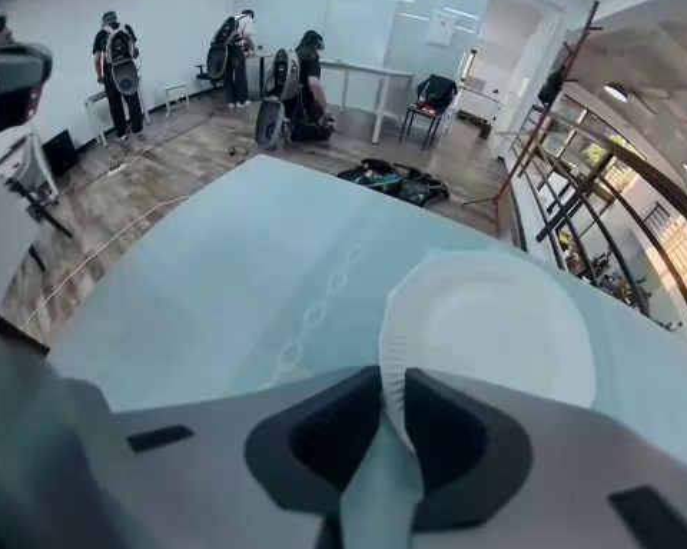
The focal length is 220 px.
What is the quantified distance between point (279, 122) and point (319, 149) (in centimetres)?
44.0

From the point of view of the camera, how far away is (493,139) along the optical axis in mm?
2571

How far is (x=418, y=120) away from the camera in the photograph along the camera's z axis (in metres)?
2.48

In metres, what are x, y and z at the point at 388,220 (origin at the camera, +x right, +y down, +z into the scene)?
(0.043, -0.052, 0.202)

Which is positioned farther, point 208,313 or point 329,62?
point 329,62

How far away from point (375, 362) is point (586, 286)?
280mm

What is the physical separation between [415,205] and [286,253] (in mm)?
1429

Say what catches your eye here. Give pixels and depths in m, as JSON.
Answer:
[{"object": "counter", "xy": [211, 282], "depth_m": 0.156}]

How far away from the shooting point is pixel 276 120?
1.68m

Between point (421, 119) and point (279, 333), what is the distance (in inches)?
133.05

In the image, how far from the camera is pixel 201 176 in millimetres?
1541

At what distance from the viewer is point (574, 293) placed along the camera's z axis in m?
0.16

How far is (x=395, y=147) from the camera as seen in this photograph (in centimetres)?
208.8

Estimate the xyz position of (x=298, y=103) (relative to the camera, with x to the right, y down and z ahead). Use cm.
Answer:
(-46.9, -148.9, 162.7)

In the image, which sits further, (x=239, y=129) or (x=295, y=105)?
(x=239, y=129)

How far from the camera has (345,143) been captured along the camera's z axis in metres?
2.03

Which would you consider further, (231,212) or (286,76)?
(286,76)

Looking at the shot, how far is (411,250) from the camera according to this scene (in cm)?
17.9
